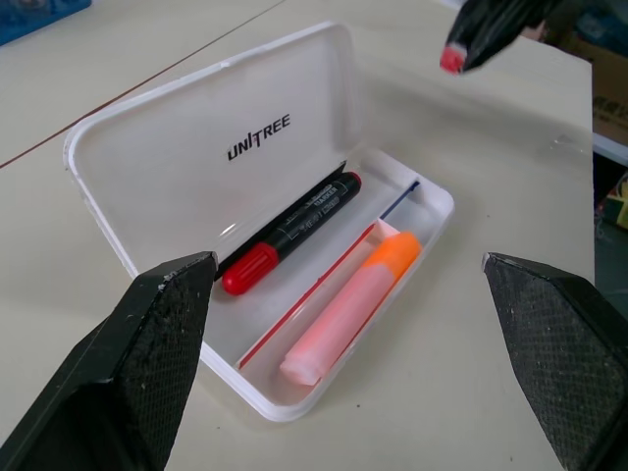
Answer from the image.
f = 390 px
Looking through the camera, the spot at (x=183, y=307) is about 7.7 cm away.
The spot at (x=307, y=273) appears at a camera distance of 23.3 cm.
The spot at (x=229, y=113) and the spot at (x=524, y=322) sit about 16.9 cm from each other.
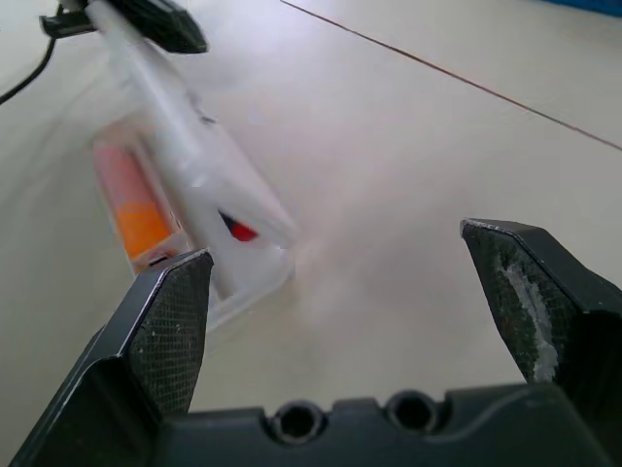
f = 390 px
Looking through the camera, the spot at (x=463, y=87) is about 28.2 cm away.
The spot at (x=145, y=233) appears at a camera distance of 23.1 cm.
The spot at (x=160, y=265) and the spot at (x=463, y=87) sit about 27.3 cm from each other.
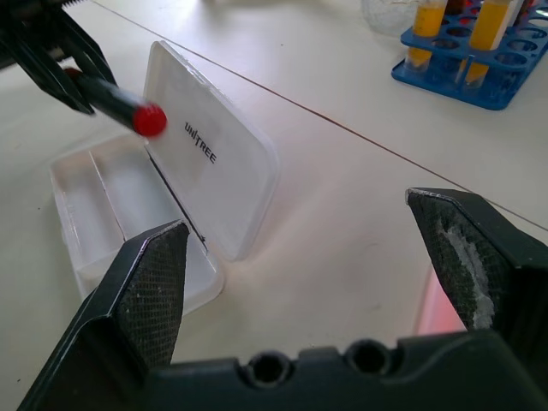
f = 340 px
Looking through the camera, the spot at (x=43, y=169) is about 28.2 cm away.
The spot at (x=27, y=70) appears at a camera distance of 20.5 cm.
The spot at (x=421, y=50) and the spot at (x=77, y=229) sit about 37.3 cm from each other.
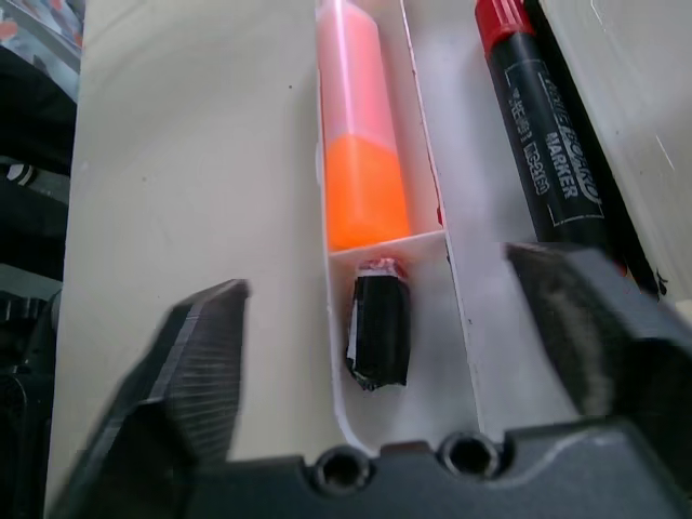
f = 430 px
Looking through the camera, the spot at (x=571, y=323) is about 7.7 cm away.
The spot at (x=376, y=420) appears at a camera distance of 12.0 cm.
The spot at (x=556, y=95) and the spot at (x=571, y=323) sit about 8.3 cm from each other.
